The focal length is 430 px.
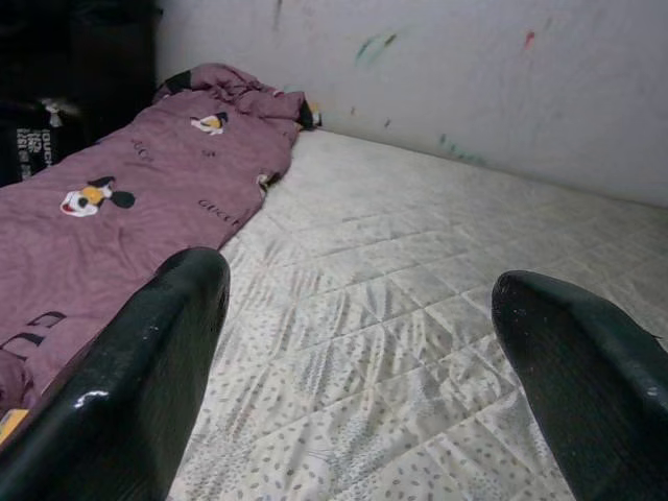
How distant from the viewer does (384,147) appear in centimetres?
130.7

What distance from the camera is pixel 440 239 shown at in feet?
2.950

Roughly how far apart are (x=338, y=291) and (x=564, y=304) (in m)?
0.626

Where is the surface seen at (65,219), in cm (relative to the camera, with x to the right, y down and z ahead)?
(-45.2, -4.6, 70.5)

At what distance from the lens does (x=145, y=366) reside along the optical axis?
2.39 inches

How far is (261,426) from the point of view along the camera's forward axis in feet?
1.573

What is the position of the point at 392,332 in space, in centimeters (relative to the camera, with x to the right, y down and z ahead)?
(8.5, 12.8, 64.0)

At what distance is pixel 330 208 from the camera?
3.046 feet

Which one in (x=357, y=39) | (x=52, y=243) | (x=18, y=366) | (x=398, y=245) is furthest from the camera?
(x=357, y=39)

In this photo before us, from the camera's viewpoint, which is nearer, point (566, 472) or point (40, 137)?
point (566, 472)

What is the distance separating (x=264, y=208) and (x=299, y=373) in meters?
0.424

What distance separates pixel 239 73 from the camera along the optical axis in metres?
1.301

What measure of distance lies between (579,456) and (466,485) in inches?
18.06

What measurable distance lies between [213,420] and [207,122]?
82.8cm

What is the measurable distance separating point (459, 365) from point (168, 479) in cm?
58.6

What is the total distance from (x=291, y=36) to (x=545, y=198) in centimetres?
87.4

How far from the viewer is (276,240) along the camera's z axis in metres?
0.790

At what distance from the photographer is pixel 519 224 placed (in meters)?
1.028

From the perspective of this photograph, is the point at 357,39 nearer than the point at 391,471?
No

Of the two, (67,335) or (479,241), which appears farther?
(479,241)

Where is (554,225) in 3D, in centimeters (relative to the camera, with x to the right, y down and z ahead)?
(54.6, -5.4, 106.0)

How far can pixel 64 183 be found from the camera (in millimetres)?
799

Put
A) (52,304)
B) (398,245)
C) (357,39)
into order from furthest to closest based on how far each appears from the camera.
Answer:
1. (357,39)
2. (398,245)
3. (52,304)
